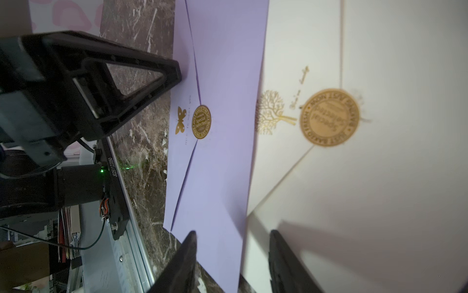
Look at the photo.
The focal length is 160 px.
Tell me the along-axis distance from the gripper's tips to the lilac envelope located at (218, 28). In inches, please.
approximately 3.4 in

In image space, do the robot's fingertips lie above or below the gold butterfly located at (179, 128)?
below

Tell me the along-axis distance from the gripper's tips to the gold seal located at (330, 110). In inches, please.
approximately 0.6 in

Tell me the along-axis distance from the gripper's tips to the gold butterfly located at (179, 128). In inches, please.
approximately 3.5 in

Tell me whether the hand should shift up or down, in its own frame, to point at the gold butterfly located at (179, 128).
up

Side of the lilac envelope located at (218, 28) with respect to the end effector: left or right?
left

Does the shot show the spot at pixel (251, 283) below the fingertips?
yes

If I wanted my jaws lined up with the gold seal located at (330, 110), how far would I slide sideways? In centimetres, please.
right: 4.6 cm

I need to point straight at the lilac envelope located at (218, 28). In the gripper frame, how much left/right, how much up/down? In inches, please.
left: 0.5 in, up: 4.2 in

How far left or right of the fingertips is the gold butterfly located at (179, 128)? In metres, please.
left: 0.053 m

